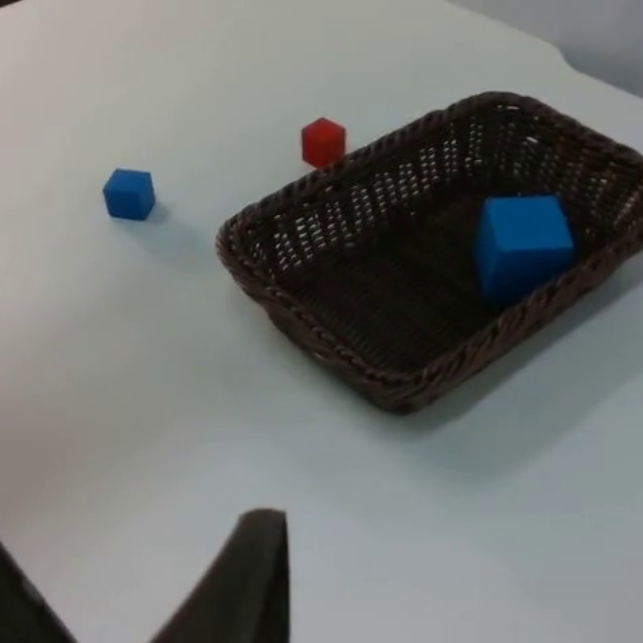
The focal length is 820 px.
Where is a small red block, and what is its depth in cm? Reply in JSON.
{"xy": [322, 137], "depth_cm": 68.6}
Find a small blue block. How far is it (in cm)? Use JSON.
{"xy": [128, 191], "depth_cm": 63.9}
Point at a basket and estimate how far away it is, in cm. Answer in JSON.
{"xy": [355, 256], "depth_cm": 60.8}
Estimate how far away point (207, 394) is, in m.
0.529
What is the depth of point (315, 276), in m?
0.593
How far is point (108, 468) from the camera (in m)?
0.490
